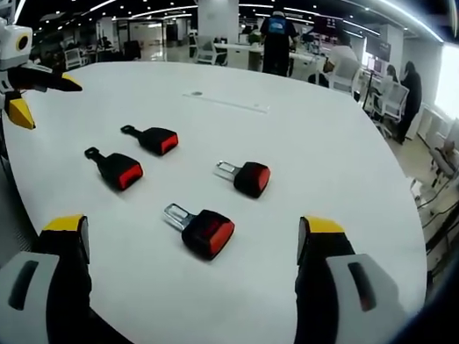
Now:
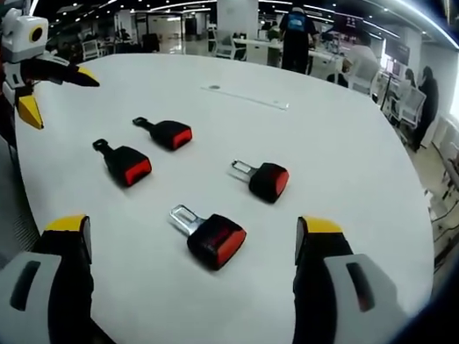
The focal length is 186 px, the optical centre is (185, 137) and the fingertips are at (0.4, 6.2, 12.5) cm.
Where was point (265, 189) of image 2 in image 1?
[249, 186]
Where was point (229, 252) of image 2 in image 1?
[220, 242]
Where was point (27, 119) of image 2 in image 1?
[18, 121]
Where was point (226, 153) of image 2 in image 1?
[211, 156]
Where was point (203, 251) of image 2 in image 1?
[196, 243]
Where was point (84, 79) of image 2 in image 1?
[68, 85]
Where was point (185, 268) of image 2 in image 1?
[180, 260]
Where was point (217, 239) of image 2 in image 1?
[208, 231]
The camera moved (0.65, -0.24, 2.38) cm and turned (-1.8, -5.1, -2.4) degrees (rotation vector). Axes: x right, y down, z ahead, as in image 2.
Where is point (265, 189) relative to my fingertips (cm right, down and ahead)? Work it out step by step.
In image 1: (249, 186)
Lens distortion: too large to triangulate
Depth by eye ~ 23.0 cm
Right of the camera ~ 11.0 cm
Down from the camera ~ 7.1 cm
From the fingertips = (right, down, depth) - fingertips = (11.0, 7.1, 23.0) - (0.4, 6.2, 12.5) = (10.6, 0.9, 10.5) cm
Would closing now pinch that exact spot? no
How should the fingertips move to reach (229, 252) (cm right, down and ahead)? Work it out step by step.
In image 1: (220, 242)
Lens distortion: too large to triangulate
Depth by eye ~ 15.9 cm
Right of the camera ~ 4.5 cm
Down from the camera ~ 11.6 cm
From the fingertips = (right, down, depth) - fingertips = (4.5, 11.6, 15.9) - (0.4, 6.2, 12.5) = (4.1, 5.4, 3.4) cm
Would closing now pinch that exact spot? no
